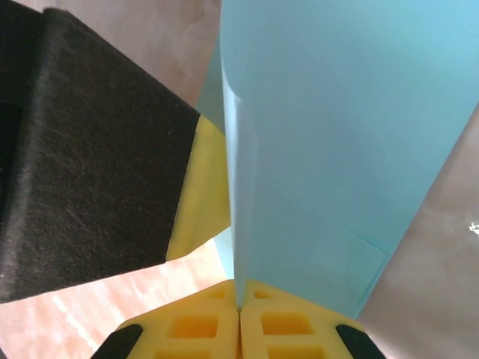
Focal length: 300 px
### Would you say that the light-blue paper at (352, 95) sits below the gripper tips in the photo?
No.

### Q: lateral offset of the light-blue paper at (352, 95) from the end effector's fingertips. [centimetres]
3.7 cm to the right.

